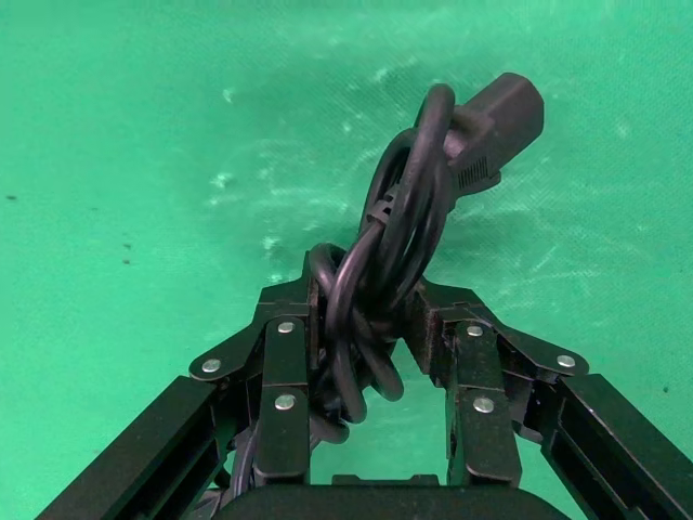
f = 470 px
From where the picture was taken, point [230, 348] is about 4.5 inches away.
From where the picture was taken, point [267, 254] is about 6.3 inches away.
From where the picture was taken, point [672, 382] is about 6.5 inches away.
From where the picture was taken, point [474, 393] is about 3.9 inches away.
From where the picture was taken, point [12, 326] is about 7.0 inches away.
